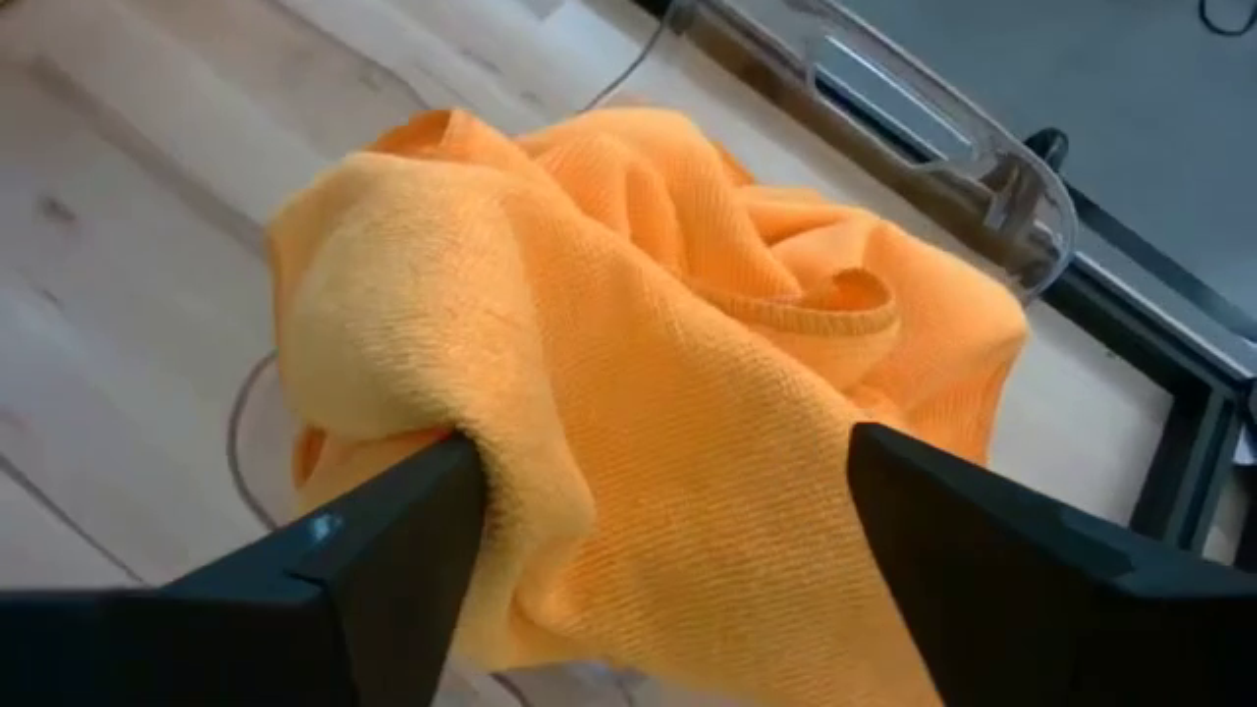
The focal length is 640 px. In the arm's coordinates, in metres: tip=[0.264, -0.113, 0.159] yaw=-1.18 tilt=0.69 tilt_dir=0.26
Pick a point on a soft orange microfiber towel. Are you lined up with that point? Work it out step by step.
Soft orange microfiber towel: pixel (556, 293)
Spot straight below the gripper: (657, 480)
Offset right in the image ≈ -0.023 m
Offset up in the image ≈ 0.036 m
Image right, in the arm's axes = (cos(yaw), sin(yaw)) = (cos(-1.18), sin(-1.18)) = (0.381, -0.925)
Image up, in the arm's axes = (-sin(yaw), cos(yaw)) = (0.925, 0.381)
Move = offset right × image right + offset up × image up = -0.023 × (0.381, -0.925) + 0.036 × (0.925, 0.381) = (0.025, 0.035) m
Target = tip + move = (0.264, -0.113) + (0.025, 0.035) = (0.289, -0.078) m
Distance to move = √(0.025² + 0.035²) = 0.043 m
Lined up (within 0.02 m)? 0.043 ≥ 0.02, so no
